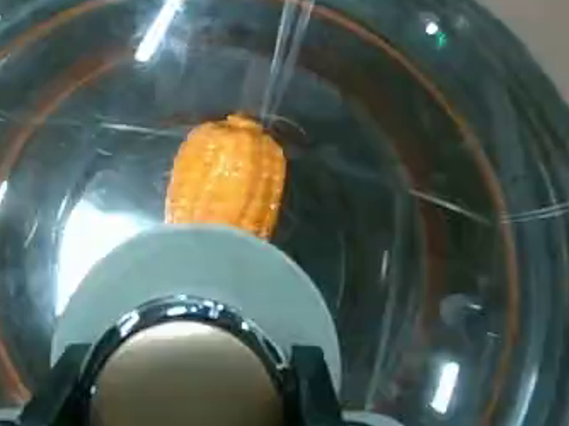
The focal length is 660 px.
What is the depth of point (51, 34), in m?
0.228
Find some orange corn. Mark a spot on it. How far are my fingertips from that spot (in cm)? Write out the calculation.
Where the fingertips would meet: at (196, 379), depth ≈ 15.6 cm
Orange corn: at (224, 174), depth ≈ 26.2 cm
Ahead = object depth − fingertip depth = 26.2 − 15.6 = 10.6 cm
Right of the fingertips ≈ 0.5 cm
Down from the fingertips ≈ -4.7 cm
Total distance = √(ahead² + right² + down²) = √(10.6² + 0.5² + (-4.7)²) = 11.6 cm
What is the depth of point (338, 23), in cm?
23.3
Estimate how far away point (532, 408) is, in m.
0.215
